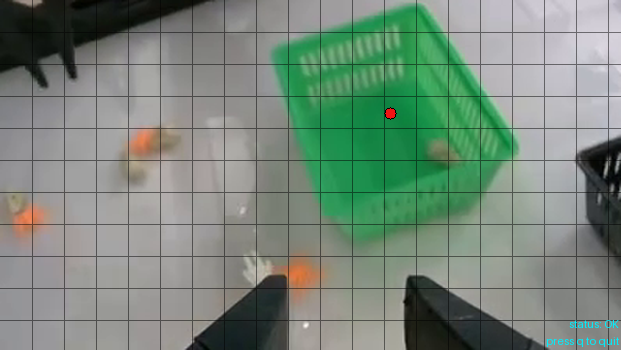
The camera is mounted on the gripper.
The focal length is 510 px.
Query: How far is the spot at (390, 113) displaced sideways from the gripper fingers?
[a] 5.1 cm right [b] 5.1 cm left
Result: a
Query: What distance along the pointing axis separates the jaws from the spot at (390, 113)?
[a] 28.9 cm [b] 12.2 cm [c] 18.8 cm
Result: a
